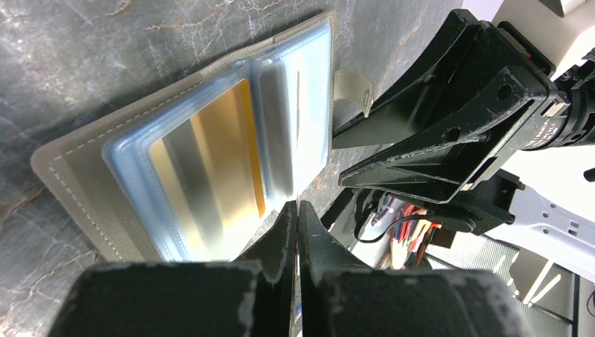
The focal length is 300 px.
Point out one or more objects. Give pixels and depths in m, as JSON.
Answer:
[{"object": "orange-tan credit card", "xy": [210, 154], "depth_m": 0.121}]

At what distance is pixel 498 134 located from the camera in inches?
6.69

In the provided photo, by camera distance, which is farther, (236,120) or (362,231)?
(362,231)

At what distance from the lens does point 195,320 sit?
3.0cm

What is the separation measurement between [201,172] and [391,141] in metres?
0.171

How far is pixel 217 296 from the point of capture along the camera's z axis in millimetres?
31

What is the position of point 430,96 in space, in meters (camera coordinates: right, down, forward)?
(0.092, -0.053, 0.218)

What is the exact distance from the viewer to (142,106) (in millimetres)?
101

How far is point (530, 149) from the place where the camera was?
21.4 cm

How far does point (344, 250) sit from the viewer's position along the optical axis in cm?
8.8

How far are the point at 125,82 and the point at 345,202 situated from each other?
0.278 m

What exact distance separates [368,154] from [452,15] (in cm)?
17.2

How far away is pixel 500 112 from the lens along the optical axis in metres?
0.154

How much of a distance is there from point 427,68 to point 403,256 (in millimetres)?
686

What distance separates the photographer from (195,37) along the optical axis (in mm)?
111

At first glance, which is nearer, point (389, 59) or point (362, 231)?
point (389, 59)

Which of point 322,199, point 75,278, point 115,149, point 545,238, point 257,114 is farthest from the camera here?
point 545,238

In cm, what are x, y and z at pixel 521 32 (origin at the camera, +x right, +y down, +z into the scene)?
(12.7, -8.0, 17.5)
